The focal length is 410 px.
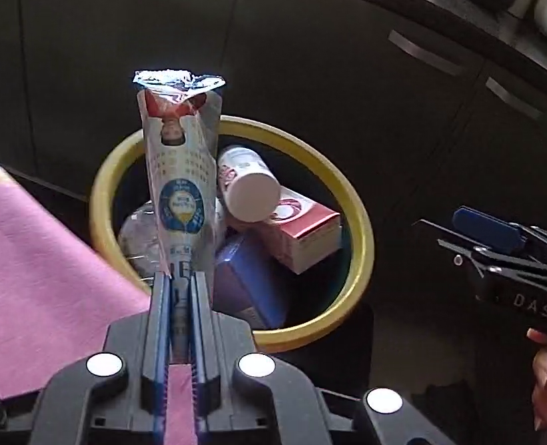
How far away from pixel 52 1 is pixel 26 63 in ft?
0.56

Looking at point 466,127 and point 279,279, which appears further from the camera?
point 466,127

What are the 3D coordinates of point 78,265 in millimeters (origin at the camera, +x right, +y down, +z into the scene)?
(-102, 24, 200)

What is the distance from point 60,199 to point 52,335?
0.91 metres

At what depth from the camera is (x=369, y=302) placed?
3.601ft

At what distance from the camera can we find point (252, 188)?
1.108ft

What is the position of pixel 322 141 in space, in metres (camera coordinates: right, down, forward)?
(0.091, -0.144, 0.731)

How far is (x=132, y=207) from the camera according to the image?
13.75 inches

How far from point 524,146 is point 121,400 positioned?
0.79 metres

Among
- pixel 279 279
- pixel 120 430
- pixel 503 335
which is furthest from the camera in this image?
pixel 503 335

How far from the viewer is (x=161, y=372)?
77 millimetres

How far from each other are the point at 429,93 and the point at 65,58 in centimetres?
66.5

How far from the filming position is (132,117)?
29.75 inches

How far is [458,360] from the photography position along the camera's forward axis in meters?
1.08

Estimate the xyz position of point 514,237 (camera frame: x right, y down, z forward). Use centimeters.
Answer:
(17.6, 1.5, 25.9)

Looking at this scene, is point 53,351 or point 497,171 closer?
point 53,351

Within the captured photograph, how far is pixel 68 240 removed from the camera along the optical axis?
20.7 centimetres

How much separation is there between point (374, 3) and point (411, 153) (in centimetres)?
28.4

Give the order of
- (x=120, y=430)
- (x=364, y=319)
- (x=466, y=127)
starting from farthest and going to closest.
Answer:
1. (x=364, y=319)
2. (x=466, y=127)
3. (x=120, y=430)

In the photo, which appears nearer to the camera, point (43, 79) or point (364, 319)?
point (43, 79)

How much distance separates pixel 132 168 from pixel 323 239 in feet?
0.57

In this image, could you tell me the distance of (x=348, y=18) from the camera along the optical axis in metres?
0.55

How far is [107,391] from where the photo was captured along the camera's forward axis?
0.07 m
